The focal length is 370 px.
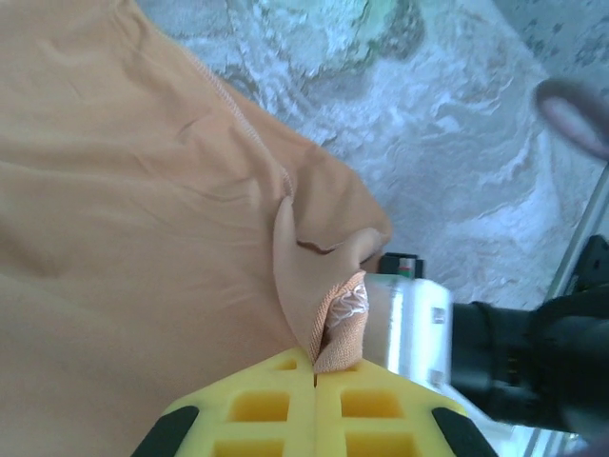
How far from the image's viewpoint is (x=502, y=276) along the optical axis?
0.37 meters

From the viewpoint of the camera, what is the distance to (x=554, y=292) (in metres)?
0.40

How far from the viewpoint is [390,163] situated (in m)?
0.35

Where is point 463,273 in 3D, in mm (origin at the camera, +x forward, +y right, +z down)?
(350, 145, 42)

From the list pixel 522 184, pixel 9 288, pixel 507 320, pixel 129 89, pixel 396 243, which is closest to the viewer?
pixel 507 320

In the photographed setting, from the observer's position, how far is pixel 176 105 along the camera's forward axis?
0.28m

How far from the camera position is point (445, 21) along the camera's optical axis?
44.0 cm

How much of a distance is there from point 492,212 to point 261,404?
0.38 metres

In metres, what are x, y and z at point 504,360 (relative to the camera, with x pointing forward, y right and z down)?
(0.167, 0.088, 0.059)

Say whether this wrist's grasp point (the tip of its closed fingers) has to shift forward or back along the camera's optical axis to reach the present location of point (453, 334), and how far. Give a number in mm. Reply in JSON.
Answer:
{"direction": "forward", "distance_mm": 81}

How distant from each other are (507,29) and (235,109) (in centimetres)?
41.8

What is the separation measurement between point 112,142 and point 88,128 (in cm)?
1.7

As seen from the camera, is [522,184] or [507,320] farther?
[522,184]

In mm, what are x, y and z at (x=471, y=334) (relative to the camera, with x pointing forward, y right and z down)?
(174, 76, 49)

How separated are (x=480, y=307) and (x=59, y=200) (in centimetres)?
25.1

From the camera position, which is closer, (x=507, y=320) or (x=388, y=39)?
(x=507, y=320)

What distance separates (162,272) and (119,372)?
0.207 ft

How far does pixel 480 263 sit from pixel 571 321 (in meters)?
0.21

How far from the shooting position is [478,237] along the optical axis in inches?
14.57

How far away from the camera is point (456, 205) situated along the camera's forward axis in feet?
1.21

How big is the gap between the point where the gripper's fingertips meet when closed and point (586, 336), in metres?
0.11

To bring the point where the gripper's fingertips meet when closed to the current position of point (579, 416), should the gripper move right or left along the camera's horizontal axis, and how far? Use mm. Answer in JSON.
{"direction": "right", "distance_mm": 96}

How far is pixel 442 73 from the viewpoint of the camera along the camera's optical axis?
1.355 feet

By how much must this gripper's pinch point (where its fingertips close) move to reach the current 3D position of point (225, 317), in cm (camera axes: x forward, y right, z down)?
(14.8, -5.6, 2.2)

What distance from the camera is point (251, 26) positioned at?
32.3cm

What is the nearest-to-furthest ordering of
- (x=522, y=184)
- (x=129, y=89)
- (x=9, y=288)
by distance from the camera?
(x=9, y=288), (x=129, y=89), (x=522, y=184)

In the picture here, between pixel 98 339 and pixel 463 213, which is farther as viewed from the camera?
pixel 463 213
